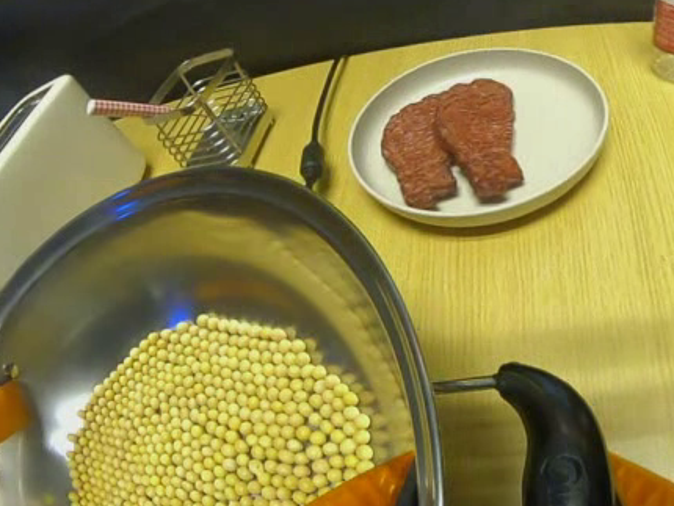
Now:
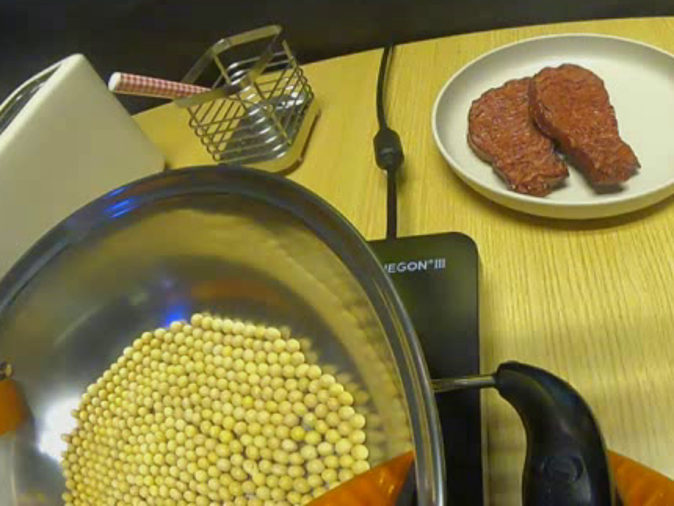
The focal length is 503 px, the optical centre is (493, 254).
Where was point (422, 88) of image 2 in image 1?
[355, 102]
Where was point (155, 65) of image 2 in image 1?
[130, 86]
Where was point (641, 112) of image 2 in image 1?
[539, 125]
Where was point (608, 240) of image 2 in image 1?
[483, 248]
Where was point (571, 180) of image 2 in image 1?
[461, 191]
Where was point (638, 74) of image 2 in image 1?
[547, 87]
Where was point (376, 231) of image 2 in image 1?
hidden
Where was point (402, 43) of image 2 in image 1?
[353, 54]
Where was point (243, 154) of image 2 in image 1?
[204, 162]
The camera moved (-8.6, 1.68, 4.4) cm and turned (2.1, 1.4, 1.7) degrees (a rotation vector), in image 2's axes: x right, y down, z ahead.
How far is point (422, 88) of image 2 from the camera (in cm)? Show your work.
Same point in image 1: (355, 102)
Lens distortion: too large to triangulate
Depth by eye ~ 43.2 cm
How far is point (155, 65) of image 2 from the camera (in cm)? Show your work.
Same point in image 1: (130, 86)
Lens distortion: too large to triangulate
Depth by eye ~ 43.7 cm
